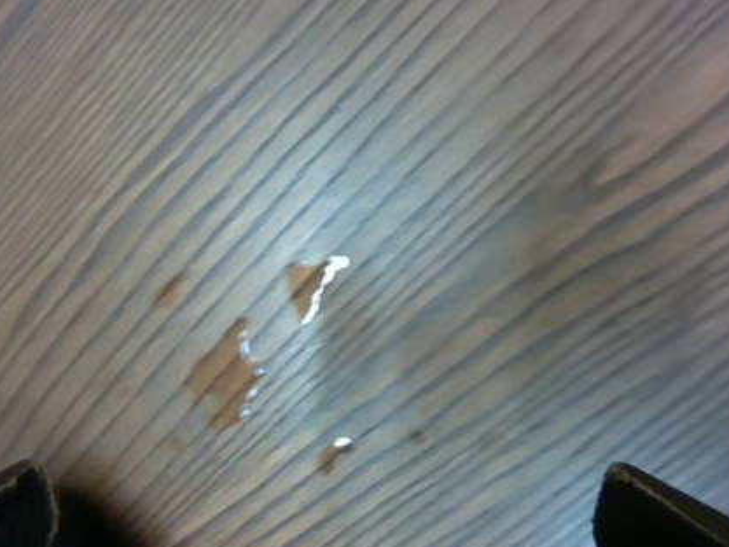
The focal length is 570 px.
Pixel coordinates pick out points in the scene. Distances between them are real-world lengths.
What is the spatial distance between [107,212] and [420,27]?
14.1cm

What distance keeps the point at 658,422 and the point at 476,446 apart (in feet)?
0.207

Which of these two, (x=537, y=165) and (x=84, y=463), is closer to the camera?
(x=537, y=165)

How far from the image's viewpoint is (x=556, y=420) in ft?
0.687

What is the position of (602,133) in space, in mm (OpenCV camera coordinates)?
(80, -47, 199)

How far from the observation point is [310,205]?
0.704ft

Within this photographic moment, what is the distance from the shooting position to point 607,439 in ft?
0.681

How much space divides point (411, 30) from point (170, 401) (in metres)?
0.172

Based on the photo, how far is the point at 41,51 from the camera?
0.224 m

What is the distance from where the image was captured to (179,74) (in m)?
0.217

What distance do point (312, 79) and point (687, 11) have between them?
0.127 meters

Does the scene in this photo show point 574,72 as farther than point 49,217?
No

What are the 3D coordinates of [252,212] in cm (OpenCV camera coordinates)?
(-4.3, -2.4, 21.8)

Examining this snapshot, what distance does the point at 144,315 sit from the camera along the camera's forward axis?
227 millimetres

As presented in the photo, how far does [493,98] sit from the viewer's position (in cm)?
20.3

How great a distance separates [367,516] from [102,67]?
0.208m

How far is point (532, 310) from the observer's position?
0.207 meters

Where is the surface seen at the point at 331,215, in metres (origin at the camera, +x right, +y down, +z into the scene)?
(-0.013, -0.022, 0.214)

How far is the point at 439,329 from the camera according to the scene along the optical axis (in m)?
0.212
